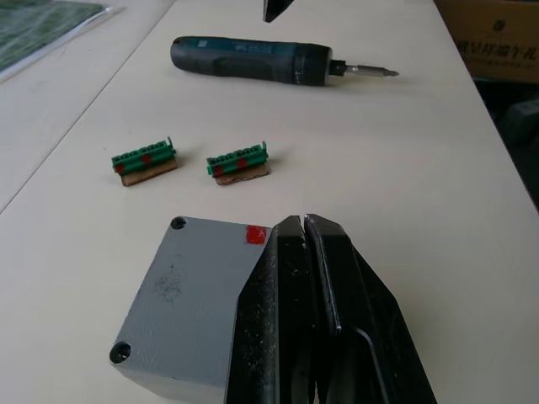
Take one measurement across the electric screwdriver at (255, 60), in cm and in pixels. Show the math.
True span ≈ 22.0 cm
Endpoints: (171, 54), (389, 70)
Span in pixels = √((389 - 171)² + (70 - 54)²) = 219 px
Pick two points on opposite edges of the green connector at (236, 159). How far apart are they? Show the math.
True span ≈ 4.6 cm
Endpoints: (207, 169), (266, 151)
Span in pixels = √((266 - 207)² + (169 - 151)²) = 62 px
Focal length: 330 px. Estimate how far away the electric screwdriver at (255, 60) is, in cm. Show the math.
Depth = focal length · true span / span in pixels = 330 · 22.0 / 219 = 33.2 cm
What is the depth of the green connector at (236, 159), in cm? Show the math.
Depth = focal length · true span / span in pixels = 330 · 4.6 / 62 = 24.5 cm
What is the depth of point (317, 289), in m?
0.066
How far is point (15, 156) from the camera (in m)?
0.268
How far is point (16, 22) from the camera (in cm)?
41.3
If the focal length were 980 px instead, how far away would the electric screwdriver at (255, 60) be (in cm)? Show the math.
Depth = focal length · true span / span in pixels = 980 · 22.0 / 219 = 98.4 cm
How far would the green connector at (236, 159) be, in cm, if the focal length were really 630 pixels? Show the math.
Depth = focal length · true span / span in pixels = 630 · 4.6 / 62 = 46.7 cm
